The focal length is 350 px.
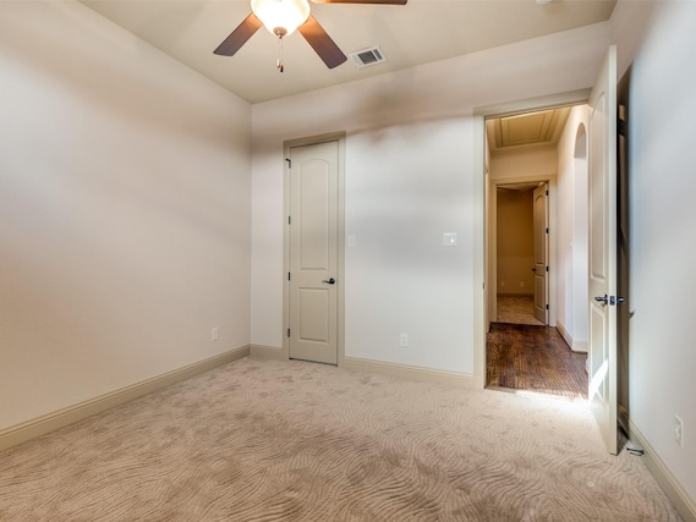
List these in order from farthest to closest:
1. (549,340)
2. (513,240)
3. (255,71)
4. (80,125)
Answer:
1. (513,240)
2. (549,340)
3. (255,71)
4. (80,125)

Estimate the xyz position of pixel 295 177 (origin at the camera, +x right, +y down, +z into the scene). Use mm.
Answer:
(-602, -936, 3934)

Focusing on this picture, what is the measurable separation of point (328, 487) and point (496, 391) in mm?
1919

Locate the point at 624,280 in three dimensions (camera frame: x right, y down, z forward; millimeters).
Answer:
(1788, 128, 2373)

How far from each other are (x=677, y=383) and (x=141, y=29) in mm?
4111

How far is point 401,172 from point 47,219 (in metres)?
2.82

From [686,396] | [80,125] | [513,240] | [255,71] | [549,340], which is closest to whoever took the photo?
[686,396]

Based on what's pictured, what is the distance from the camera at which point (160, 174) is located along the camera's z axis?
2.99 meters

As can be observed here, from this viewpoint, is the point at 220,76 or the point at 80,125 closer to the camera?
the point at 80,125

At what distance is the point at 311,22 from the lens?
6.39ft

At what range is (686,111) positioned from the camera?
1.62m

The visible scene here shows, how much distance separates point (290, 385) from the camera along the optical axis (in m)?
3.13

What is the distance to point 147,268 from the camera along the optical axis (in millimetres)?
2879

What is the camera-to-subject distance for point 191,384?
310 centimetres

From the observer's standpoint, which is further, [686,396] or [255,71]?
[255,71]

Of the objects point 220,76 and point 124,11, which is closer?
point 124,11

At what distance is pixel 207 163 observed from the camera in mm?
3479

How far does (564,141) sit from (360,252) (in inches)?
146

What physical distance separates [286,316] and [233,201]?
1413mm

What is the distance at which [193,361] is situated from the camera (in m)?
3.33

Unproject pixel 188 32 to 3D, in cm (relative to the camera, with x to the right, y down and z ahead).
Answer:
(-128, -184, 276)

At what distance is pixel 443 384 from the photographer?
323 cm

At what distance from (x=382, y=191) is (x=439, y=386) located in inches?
74.9
